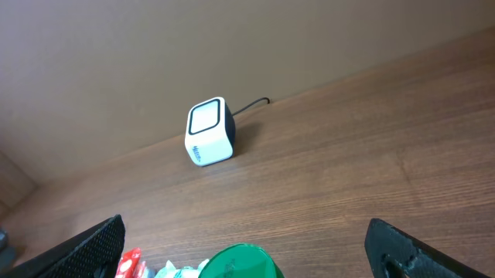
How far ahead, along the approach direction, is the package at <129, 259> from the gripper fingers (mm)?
about 141 mm
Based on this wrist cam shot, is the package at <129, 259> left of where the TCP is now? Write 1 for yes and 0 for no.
1
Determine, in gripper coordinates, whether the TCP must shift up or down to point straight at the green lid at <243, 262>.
down
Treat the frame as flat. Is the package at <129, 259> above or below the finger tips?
below
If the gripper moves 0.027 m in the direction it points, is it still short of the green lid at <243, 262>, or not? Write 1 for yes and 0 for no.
1
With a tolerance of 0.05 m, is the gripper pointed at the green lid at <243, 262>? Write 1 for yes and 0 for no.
0
